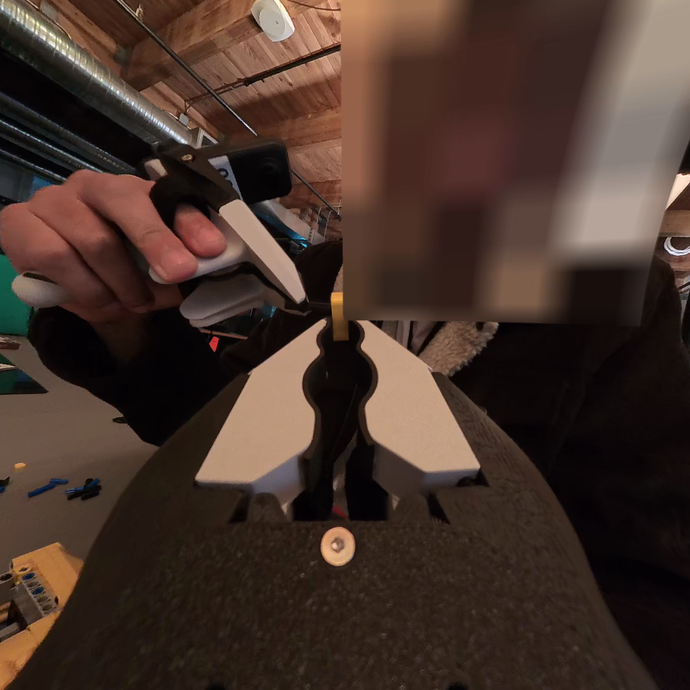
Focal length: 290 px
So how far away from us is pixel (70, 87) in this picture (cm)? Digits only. 261.1
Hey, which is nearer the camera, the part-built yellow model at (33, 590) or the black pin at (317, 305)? black pin
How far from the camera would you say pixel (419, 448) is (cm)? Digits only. 7.1
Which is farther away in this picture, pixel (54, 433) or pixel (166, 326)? pixel (54, 433)
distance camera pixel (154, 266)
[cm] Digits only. 13.4
